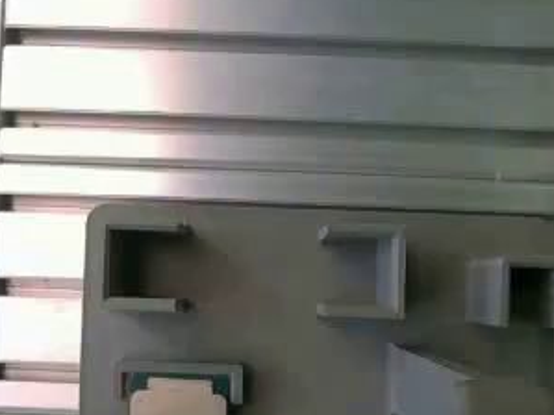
The distance between the lens and the fixture at (x=480, y=256) is 13.4 inches.
The segment joining the point at (x=295, y=334) and the fixture at (x=480, y=256) has a length of 3.6 inches.
Relative to the camera, the point at (x=384, y=89) sits at a depth of 14.0 inches.
From where the picture was taken, the point at (x=295, y=334) is about 13.2 inches away.
Between the point at (x=391, y=365) and the point at (x=440, y=206), the distance is 3.1 inches.
Measured from the camera, the point at (x=440, y=206) is 13.8 inches away.
